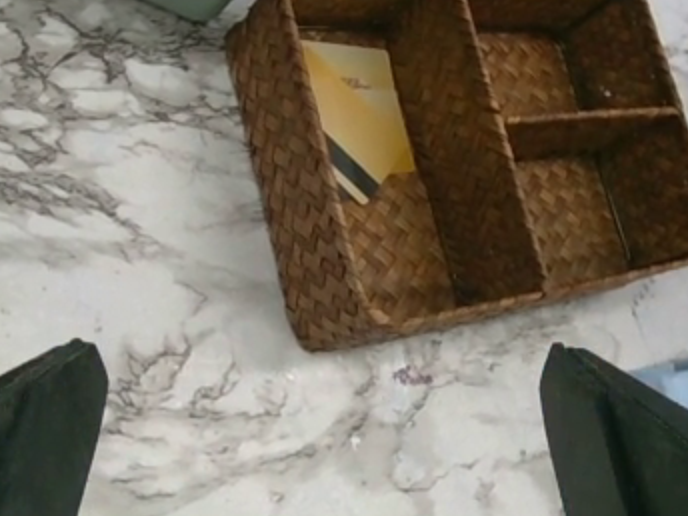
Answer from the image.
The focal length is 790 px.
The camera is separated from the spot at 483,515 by 44 cm.
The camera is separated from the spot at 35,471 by 12 cm.
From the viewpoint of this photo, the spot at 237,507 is 38 cm away.
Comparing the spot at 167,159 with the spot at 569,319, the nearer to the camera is the spot at 167,159.
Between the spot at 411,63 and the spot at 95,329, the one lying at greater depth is the spot at 411,63.
